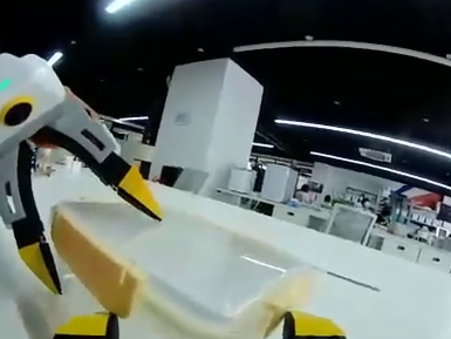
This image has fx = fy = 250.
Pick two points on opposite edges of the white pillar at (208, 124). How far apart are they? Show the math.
True span ≈ 145.3 cm
Opposite edges: (163, 114), (253, 135)
Span in the image = sqrt((253 - 163)^2 + (135 - 114)^2) = 92 px
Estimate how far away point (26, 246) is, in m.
0.17
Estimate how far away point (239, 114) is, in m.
3.44
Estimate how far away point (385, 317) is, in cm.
26.0
